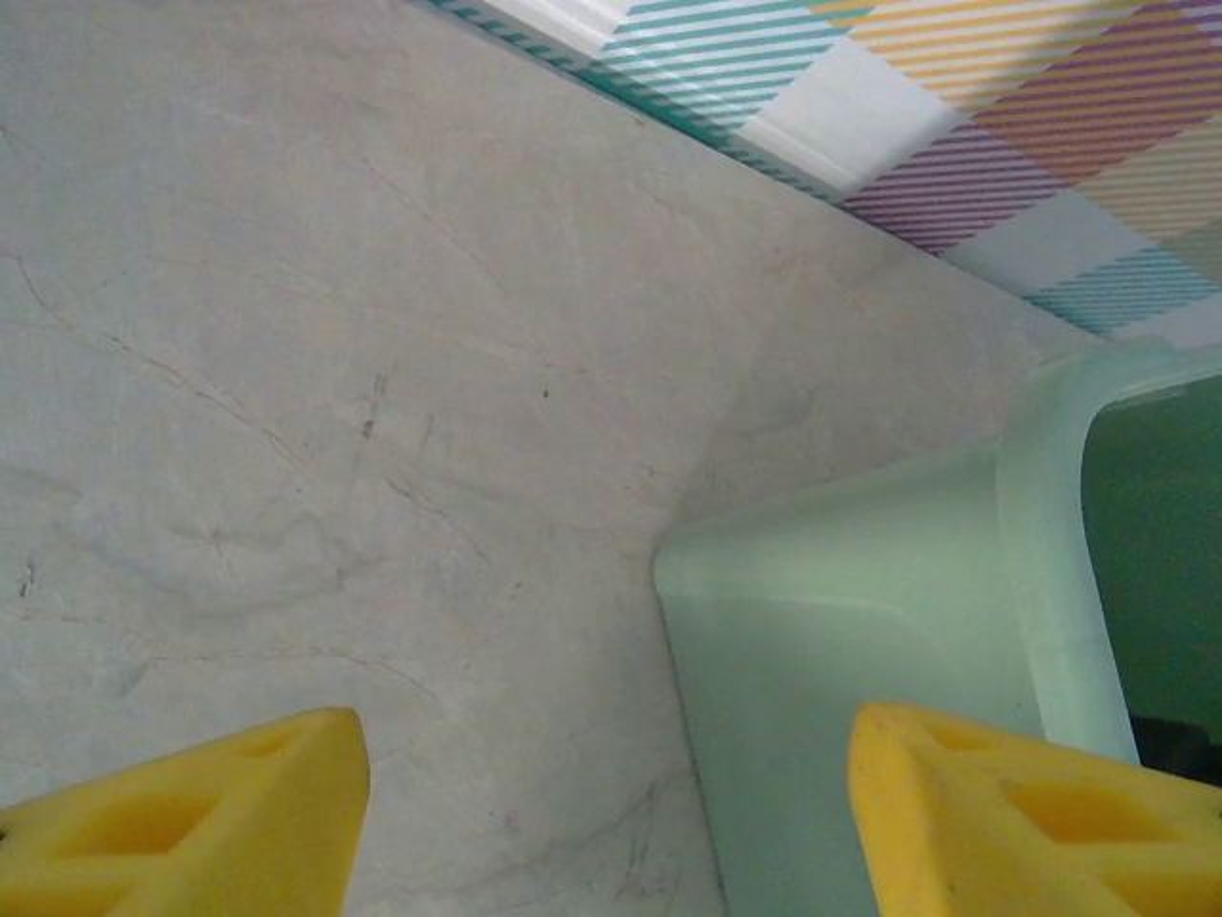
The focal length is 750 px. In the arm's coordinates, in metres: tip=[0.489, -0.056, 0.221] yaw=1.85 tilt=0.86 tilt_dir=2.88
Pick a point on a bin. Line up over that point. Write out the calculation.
Bin: at (860, 633)
Spot straight below the gripper: (315, 688)
Error right in the picture ≈ 0.120 m
Error up in the picture ≈ 0.016 m
Picture right, in the arm's axes = (cos(yaw), sin(yaw)) = (cos(1.85), sin(1.85)) = (-0.276, 0.961)
Picture up, in the arm's axes = (-sin(yaw), cos(yaw)) = (-0.961, -0.276)
Move = error right × picture right + error up × picture up = 0.120 × (-0.276, 0.961) + 0.016 × (-0.961, -0.276) = (-0.048, 0.111) m
Target = tip + move = (0.489, -0.056) + (-0.048, 0.111) = (0.441, 0.055) m
Distance to move = √((-0.048)² + 0.111²) = 0.121 m
Lined up already (within 0.02 m)? 0.121 ≥ 0.02, so no
